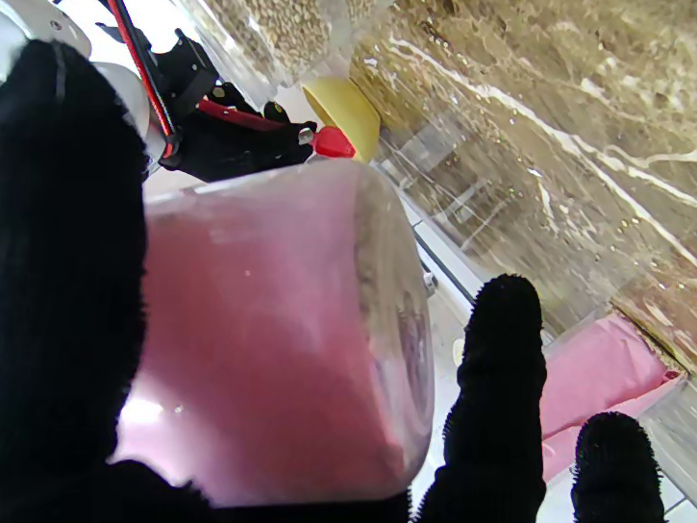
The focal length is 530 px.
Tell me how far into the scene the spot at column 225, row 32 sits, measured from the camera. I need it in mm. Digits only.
145
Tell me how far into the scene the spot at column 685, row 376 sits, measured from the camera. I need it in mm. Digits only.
273
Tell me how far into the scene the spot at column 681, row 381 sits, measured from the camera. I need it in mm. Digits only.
276
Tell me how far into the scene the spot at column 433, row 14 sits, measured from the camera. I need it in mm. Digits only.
240
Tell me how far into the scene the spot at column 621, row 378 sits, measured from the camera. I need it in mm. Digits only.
279
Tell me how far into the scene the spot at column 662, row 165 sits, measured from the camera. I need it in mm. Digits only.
176
